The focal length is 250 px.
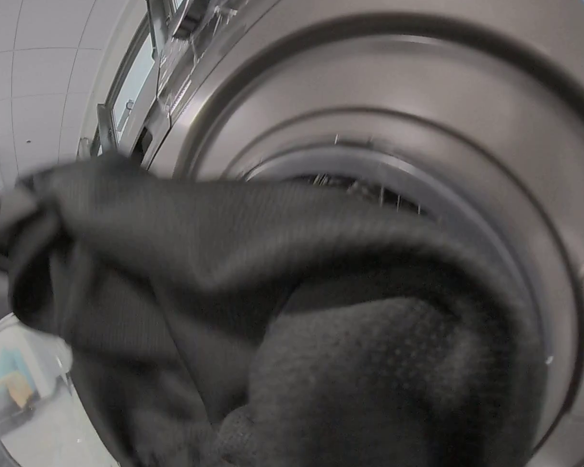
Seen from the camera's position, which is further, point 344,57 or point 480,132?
point 344,57

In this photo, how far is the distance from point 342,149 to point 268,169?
56mm

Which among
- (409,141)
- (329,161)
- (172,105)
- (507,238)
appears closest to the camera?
(507,238)

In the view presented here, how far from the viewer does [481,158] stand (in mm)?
99

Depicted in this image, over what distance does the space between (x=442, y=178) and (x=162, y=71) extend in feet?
0.959

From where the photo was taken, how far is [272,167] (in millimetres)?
172

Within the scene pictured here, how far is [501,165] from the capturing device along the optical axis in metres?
0.093

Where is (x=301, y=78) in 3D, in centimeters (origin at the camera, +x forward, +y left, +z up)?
(15.0, -0.5, 9.9)

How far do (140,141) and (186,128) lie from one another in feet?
0.358

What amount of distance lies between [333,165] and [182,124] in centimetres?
17.0

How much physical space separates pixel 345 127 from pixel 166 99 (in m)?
0.201

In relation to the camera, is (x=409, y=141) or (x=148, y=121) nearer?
(x=409, y=141)

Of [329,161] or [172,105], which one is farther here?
[172,105]

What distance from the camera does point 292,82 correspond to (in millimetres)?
155

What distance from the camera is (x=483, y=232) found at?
0.099 metres

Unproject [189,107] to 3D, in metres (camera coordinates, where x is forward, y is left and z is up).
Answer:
(0.218, 0.094, 0.119)

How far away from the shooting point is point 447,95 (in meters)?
0.102

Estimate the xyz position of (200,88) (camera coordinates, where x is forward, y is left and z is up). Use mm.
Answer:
(203, 79, 128)

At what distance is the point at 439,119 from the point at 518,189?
0.050m

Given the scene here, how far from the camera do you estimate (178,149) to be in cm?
24.6

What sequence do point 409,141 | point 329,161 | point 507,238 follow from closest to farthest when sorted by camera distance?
1. point 507,238
2. point 409,141
3. point 329,161

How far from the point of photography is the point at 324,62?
138 millimetres

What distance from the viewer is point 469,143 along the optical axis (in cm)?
10.2
